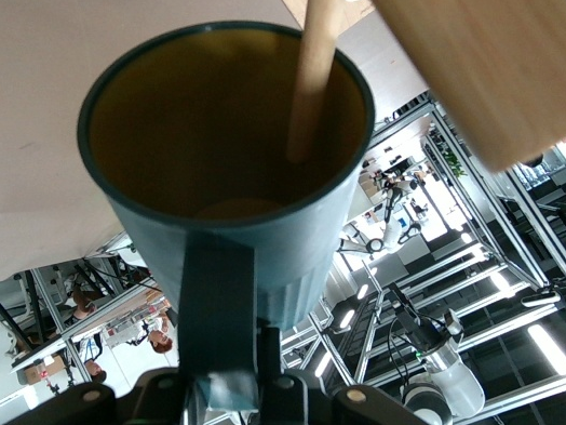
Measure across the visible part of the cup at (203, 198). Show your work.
Actual span ≈ 9.7 cm
Endpoints: (172, 304), (256, 21)
Span in the image = √((256 − 172)² + (304 − 21)²) = 295 px
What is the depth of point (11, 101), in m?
0.439
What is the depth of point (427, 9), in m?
0.069
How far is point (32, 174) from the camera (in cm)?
60.5
